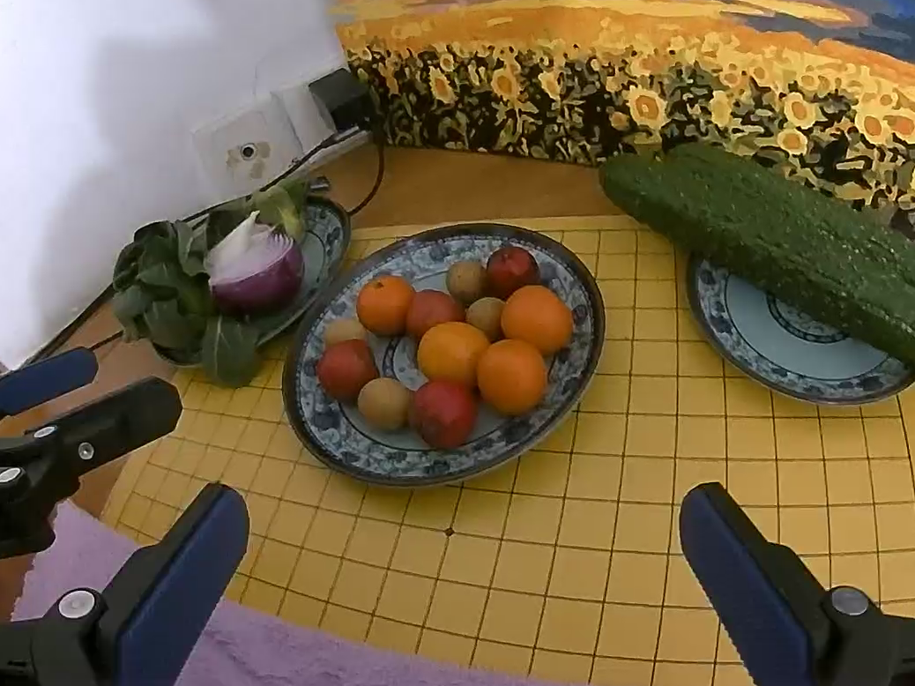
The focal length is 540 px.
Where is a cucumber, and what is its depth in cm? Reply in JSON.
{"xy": [756, 228], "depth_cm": 23.6}
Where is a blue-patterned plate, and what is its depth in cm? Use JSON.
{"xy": [331, 428], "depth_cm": 27.1}
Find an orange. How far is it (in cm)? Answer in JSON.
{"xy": [511, 376], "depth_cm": 23.9}
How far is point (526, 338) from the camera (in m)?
0.256
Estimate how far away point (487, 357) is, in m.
0.243
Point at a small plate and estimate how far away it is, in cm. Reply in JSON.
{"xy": [771, 340], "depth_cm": 24.4}
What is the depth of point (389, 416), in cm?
25.6
